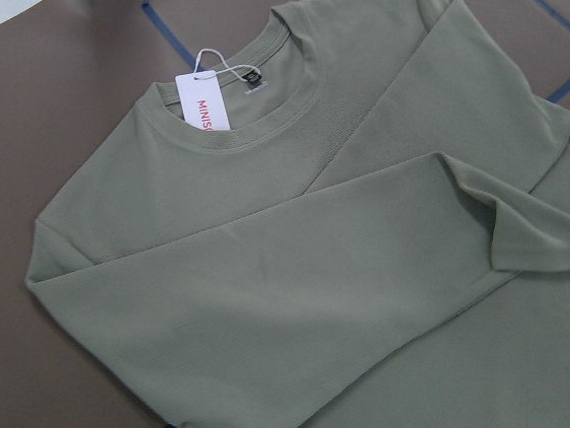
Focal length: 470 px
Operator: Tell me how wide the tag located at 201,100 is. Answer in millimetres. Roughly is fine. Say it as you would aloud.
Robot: Forty millimetres.
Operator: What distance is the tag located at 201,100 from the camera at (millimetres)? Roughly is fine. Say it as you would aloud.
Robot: Four hundred fifty-nine millimetres.
